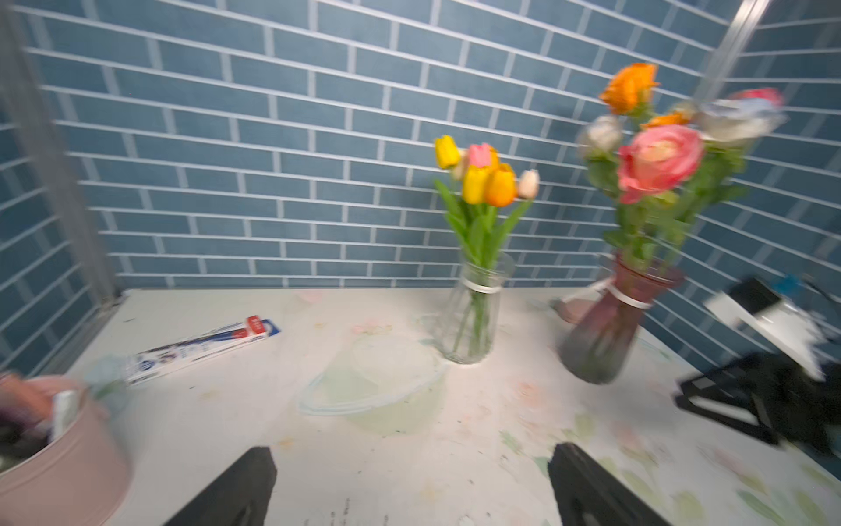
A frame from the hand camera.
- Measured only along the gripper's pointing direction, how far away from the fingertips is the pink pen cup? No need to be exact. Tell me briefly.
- The pink pen cup: 0.08 meters.
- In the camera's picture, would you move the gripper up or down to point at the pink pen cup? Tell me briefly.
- Camera frame says down.
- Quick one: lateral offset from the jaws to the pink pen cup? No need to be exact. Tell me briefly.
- 0.28 meters to the left, more or less.
